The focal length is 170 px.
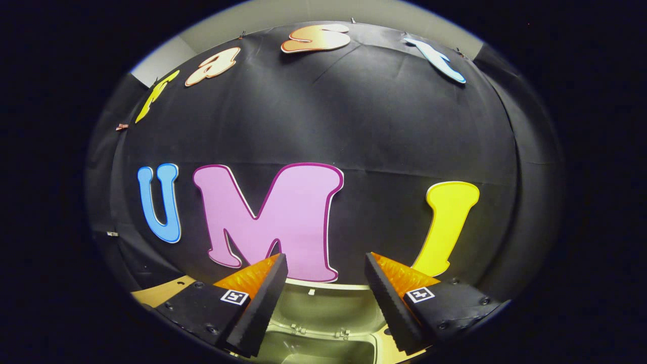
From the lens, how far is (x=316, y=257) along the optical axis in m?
0.290

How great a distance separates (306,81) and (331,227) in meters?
0.344

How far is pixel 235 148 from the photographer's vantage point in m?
0.288

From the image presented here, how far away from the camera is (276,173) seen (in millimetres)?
282

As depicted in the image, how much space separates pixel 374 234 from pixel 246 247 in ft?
0.873

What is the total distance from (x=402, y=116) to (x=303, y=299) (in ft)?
1.158

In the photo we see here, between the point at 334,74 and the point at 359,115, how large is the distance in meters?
0.135

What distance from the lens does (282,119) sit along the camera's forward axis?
0.919 ft

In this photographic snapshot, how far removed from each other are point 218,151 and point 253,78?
224 mm

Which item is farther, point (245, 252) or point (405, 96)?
point (245, 252)

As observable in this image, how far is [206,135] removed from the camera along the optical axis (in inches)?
11.52

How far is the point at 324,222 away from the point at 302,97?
0.278 metres

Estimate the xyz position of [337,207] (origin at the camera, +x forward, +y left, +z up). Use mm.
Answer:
(279, -23, -40)

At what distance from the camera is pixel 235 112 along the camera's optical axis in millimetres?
287

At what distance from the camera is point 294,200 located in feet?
0.916

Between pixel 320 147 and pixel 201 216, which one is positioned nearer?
pixel 320 147

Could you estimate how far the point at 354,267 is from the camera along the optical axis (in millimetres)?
294

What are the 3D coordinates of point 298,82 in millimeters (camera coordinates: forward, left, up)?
(279, 56, 257)

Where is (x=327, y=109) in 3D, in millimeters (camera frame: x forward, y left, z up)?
(273, -6, 166)

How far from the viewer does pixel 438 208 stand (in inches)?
10.07
